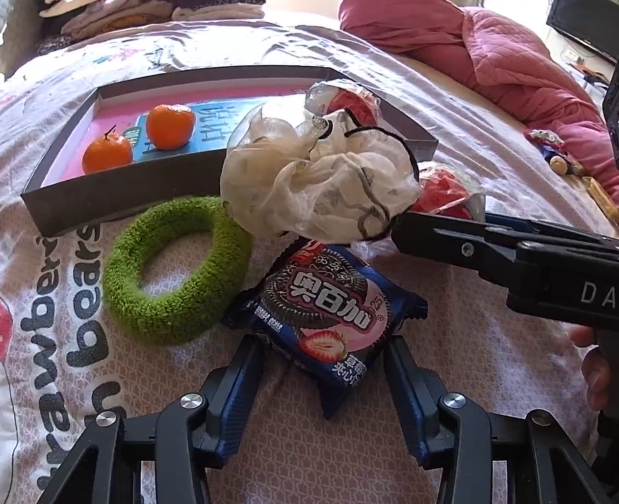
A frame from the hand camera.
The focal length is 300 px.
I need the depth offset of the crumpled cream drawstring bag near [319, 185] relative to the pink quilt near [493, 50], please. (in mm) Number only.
-420
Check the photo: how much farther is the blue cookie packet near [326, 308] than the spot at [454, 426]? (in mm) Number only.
46
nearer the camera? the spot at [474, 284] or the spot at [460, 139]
spot at [474, 284]
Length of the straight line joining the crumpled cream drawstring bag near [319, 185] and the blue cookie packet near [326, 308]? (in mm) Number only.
44
